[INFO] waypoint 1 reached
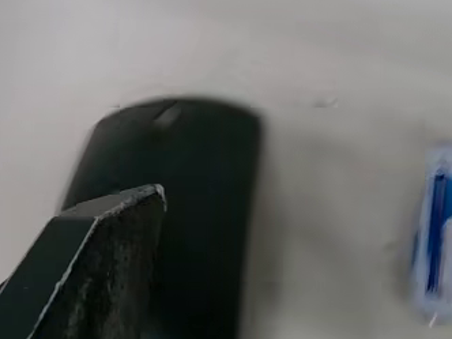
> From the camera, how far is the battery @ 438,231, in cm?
The battery @ 438,231 sits about 14 cm away.
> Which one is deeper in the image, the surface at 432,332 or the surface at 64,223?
I'd go with the surface at 432,332.
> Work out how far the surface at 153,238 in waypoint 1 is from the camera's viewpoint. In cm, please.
Roughly 10 cm from the viewpoint.
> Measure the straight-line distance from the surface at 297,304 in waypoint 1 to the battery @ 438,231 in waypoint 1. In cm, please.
Estimated: 4 cm.
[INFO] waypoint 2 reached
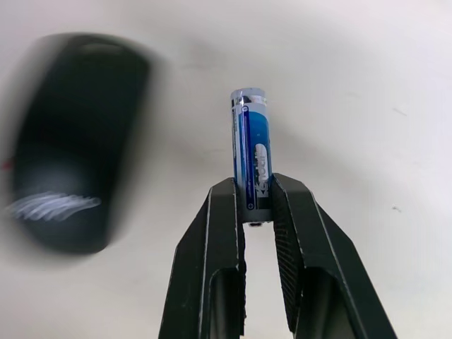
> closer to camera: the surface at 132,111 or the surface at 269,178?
Should be the surface at 269,178.
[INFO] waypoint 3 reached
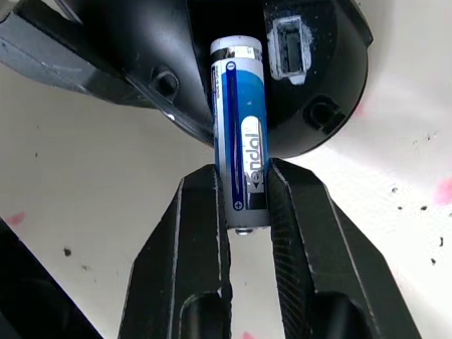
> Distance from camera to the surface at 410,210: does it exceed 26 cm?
Nope.
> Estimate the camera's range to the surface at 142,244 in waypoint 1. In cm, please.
Estimated at 9 cm.
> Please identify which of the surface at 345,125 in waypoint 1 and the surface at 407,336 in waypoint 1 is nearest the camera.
The closer one is the surface at 407,336 in waypoint 1.
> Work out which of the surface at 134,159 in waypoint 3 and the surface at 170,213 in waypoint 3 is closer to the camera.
The surface at 170,213 in waypoint 3 is the nearer one.
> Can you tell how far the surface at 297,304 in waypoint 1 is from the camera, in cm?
Its depth is about 15 cm.
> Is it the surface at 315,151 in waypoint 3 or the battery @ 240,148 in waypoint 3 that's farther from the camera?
The surface at 315,151 in waypoint 3 is deeper.
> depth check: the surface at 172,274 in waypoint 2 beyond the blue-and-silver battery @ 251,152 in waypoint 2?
Nope.
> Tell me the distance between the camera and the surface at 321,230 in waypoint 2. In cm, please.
Somewhere near 7 cm.
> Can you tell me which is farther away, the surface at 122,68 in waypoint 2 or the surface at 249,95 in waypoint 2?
The surface at 122,68 in waypoint 2 lies farther out.
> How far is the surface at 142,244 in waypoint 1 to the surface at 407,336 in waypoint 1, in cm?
8 cm or so.
